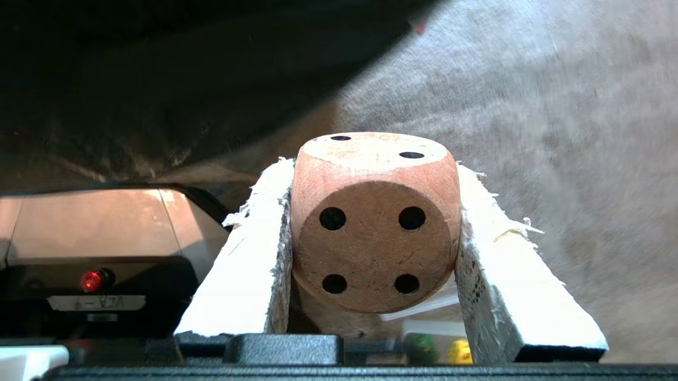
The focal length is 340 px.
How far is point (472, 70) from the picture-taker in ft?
2.272

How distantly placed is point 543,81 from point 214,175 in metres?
0.706

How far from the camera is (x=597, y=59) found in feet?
2.263

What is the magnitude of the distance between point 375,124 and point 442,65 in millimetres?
184

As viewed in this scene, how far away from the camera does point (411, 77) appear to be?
694 mm

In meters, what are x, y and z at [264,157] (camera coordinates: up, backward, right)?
(0.072, -0.700, -0.155)

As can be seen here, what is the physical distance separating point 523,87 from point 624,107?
0.698 ft

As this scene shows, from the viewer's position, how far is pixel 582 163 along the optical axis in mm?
689

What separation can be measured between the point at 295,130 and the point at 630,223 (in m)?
0.714

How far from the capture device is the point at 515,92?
27.21 inches

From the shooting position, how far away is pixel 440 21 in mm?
691

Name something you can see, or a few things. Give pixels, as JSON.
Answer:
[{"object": "tan die", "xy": [374, 221]}]

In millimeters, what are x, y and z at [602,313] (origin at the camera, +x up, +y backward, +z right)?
(-247, -689, 543)

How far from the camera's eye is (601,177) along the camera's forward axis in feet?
2.260

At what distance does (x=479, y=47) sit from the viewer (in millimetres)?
693
